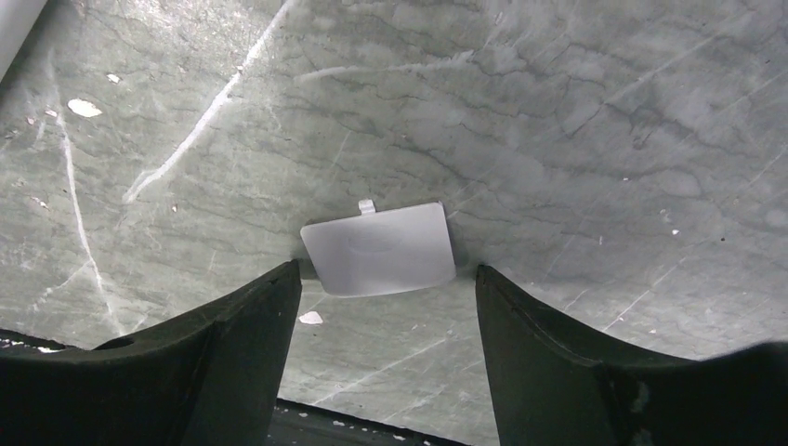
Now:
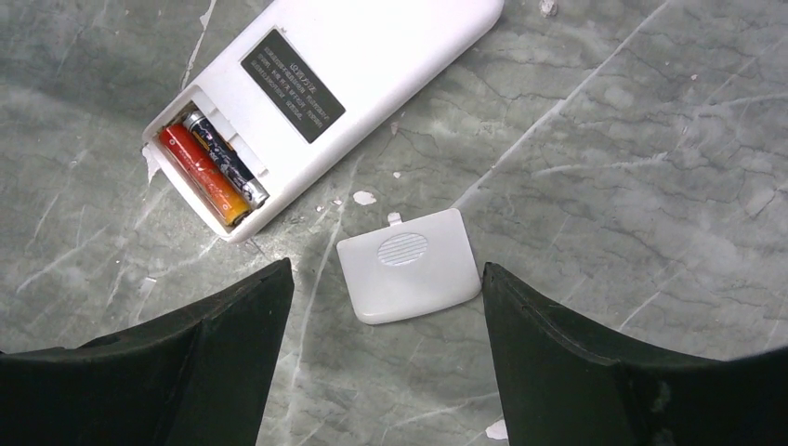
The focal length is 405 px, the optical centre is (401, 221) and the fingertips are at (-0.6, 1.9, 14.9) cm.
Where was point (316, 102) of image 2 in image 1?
out of view
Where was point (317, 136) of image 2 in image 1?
out of view
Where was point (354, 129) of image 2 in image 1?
out of view
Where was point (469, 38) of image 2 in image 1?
out of view
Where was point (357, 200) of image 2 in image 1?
[76, 111]
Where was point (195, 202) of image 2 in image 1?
out of view
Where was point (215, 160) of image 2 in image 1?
out of view
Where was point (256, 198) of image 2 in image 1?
out of view
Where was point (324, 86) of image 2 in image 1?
out of view
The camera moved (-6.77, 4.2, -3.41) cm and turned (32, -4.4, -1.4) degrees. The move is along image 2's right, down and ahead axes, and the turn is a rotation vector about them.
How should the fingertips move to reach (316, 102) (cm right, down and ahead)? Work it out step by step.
In image 1: out of view, so can't triangulate
Depth by eye ≈ 13.5 cm
Right of the camera = (x - centre x) × depth / focal length = (316 - 401) × 13.5 / 405 = -2.8 cm
Down from the camera = (y - centre y) × depth / focal length = (102 - 221) × 13.5 / 405 = -4.0 cm
Offset = (right, down, depth) - fingertips = (-2.8, -4.0, 13.5) - (-0.6, 1.9, 14.9) = (-2.2, -5.9, -1.4) cm
Between the fingers? no
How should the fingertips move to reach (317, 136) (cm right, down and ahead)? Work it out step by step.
In image 1: out of view, so can't triangulate
Depth by eye ≈ 13.6 cm
Right of the camera = (x - centre x) × depth / focal length = (317 - 401) × 13.6 / 405 = -2.8 cm
Down from the camera = (y - centre y) × depth / focal length = (136 - 221) × 13.6 / 405 = -2.9 cm
Offset = (right, down, depth) - fingertips = (-2.8, -2.9, 13.6) - (-0.6, 1.9, 14.9) = (-2.2, -4.8, -1.3) cm
Between the fingers? no
